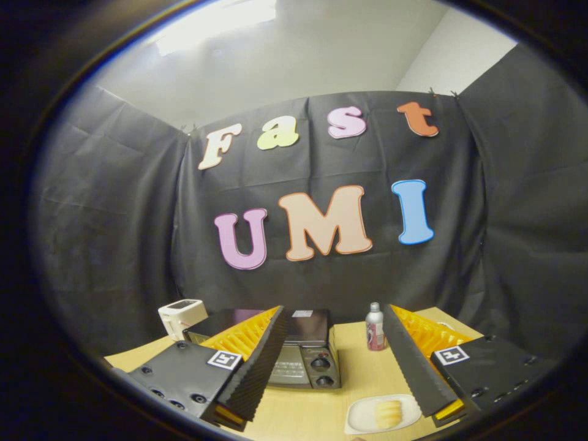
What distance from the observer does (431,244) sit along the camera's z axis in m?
0.69

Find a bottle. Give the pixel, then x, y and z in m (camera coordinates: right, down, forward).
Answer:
(375,327), at (0.213, 0.352, 0.457)

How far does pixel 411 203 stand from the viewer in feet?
2.42

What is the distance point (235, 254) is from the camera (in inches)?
36.01

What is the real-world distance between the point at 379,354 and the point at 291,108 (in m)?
1.43

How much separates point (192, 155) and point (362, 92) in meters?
1.15

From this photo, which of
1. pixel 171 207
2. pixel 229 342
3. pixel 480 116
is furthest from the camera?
pixel 171 207

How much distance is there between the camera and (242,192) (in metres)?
0.97

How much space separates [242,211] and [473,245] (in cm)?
110.5

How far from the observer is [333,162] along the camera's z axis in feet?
2.89

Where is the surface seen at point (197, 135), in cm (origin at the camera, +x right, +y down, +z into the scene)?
(-72.6, -68.6, 119.3)

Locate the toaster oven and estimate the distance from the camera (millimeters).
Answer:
(299, 352), 287 millimeters

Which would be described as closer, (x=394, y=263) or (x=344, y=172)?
(x=394, y=263)

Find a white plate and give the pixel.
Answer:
(360, 419)

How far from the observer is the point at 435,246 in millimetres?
678

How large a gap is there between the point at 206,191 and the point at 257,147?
1.277 ft

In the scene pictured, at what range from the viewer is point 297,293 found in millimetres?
807

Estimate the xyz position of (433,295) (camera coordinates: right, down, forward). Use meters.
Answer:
(0.585, 0.376, 0.651)

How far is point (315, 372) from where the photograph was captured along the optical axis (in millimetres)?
266

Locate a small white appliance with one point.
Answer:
(181,315)

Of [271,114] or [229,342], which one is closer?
[229,342]
